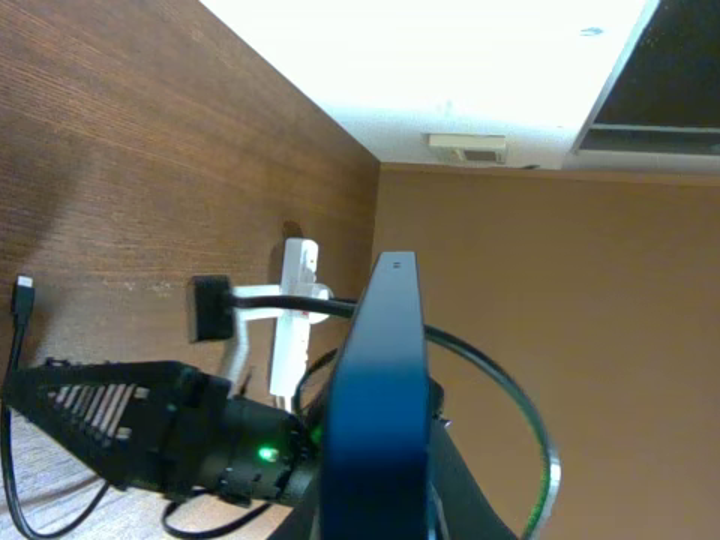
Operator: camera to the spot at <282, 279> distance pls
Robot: 63.7 cm
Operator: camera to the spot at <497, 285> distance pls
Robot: 92.6 cm
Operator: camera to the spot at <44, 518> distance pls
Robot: 33.9 cm
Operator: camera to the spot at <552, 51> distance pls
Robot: 43.6 cm
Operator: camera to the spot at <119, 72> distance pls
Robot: 36.1 cm
